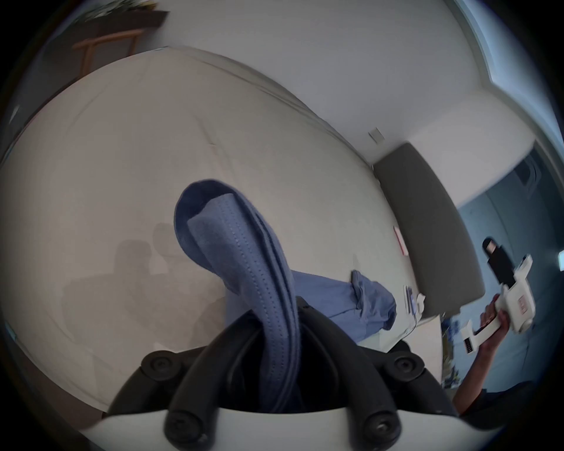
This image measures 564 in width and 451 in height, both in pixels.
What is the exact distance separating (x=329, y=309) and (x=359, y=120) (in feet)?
4.80

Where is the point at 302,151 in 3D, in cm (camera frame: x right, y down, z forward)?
(7.1, -27.4, 56.6)

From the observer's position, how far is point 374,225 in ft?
2.32

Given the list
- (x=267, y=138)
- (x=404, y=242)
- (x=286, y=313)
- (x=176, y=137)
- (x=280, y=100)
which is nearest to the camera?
(x=286, y=313)

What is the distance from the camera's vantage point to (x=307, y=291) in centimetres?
28.3

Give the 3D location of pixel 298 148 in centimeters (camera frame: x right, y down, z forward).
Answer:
(5.8, -28.3, 56.1)

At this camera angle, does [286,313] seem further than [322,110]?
No

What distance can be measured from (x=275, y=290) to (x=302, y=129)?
790 mm

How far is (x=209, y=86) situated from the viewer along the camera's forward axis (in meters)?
0.41

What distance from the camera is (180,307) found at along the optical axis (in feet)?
0.54

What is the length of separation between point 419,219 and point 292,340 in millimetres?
1394

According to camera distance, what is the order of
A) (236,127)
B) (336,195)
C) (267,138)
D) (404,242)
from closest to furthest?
(236,127), (267,138), (336,195), (404,242)

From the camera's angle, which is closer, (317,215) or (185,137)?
(185,137)

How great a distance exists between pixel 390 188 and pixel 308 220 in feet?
4.27

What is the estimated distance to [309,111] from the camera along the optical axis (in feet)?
3.31

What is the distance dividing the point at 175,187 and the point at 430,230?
1416 mm

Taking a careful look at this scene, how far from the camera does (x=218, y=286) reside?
209mm

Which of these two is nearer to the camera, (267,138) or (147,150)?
(147,150)

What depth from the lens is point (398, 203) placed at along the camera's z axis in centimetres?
118.0

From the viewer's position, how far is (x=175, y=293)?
170 millimetres

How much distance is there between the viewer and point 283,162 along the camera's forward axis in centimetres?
44.8

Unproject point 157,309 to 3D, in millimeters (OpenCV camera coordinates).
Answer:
(-149, 100, 146)

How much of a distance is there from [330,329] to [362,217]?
0.66 m
